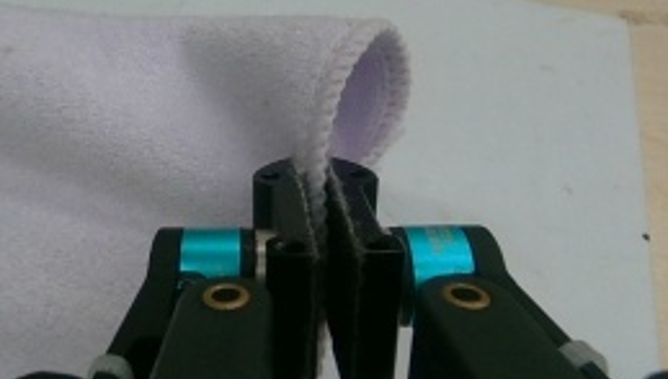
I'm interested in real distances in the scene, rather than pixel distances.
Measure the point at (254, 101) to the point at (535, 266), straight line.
approximately 0.102 metres

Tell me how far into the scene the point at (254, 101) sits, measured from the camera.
approximately 0.139 metres

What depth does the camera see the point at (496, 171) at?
approximately 0.205 metres

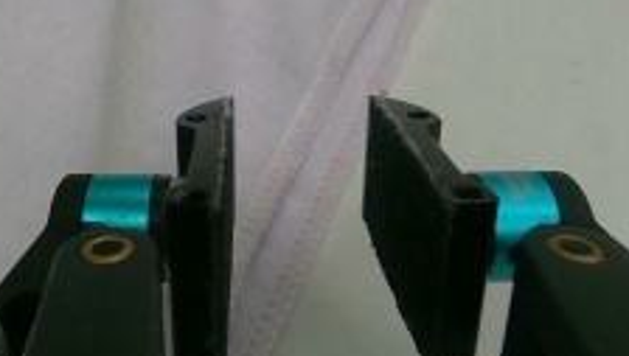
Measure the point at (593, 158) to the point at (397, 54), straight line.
approximately 0.054 metres

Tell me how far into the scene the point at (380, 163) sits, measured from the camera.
approximately 0.096 metres

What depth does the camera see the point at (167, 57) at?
approximately 0.166 metres

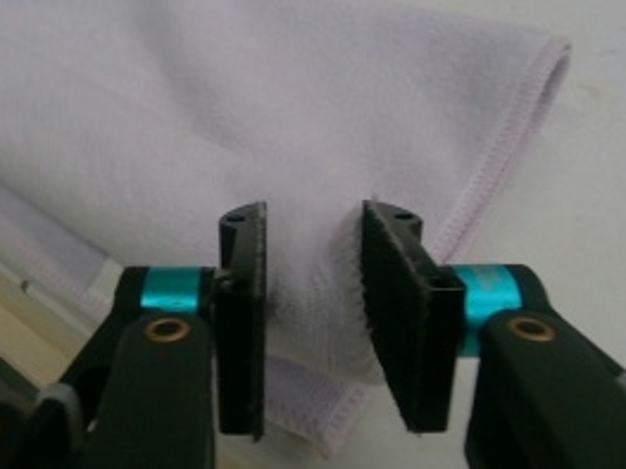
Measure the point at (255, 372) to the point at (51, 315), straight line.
approximately 0.108 metres

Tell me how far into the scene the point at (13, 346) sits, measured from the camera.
approximately 0.151 metres

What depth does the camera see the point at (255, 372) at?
approximately 0.078 metres

